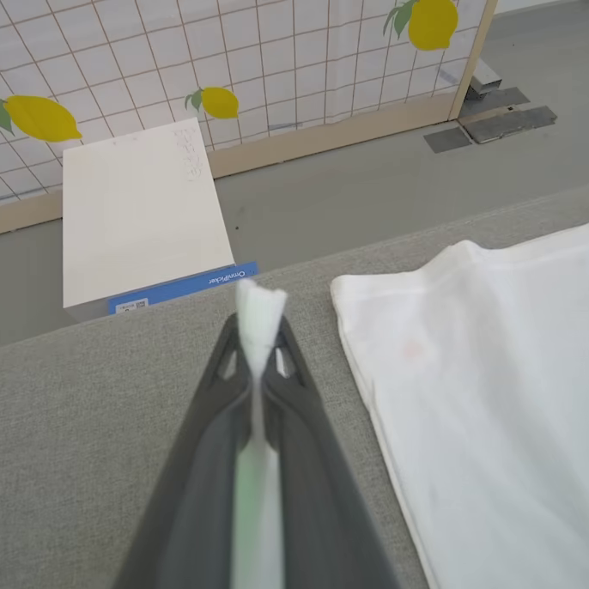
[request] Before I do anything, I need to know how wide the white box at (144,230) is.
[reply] around 8.7 inches
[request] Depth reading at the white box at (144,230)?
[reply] around 22.4 inches
